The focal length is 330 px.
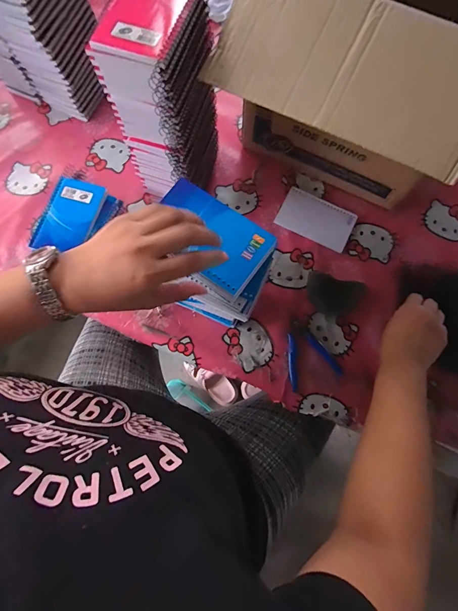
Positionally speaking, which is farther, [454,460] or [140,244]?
[454,460]

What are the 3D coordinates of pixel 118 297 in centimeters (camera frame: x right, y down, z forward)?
(-9.5, -0.7, 28.3)

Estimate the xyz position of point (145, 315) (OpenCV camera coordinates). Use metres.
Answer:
(-0.138, 0.016, 0.543)

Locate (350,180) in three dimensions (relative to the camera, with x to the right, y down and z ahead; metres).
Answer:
(0.216, -0.222, 0.584)

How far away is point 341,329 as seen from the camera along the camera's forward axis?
1.788 feet

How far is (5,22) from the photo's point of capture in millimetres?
494

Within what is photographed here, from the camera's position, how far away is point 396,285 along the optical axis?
0.56 metres

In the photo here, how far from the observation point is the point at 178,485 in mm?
242

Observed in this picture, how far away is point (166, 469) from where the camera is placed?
25.2 centimetres

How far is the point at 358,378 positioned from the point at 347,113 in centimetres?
37.4

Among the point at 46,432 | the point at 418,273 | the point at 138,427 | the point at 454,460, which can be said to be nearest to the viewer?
the point at 46,432

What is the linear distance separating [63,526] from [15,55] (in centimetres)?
72.1

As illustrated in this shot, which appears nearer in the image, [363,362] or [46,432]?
[46,432]

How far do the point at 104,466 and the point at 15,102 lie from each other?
2.441 feet

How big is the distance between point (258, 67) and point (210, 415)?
1.663 feet

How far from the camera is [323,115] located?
1.132ft

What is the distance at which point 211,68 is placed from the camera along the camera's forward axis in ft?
1.21

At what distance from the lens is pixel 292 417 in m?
0.58

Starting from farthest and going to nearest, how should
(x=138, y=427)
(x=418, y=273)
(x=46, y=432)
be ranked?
(x=418, y=273) > (x=138, y=427) > (x=46, y=432)

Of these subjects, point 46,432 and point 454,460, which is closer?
point 46,432

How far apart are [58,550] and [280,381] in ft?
1.25

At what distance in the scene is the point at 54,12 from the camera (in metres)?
0.50

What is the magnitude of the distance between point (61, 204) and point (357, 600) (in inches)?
23.62
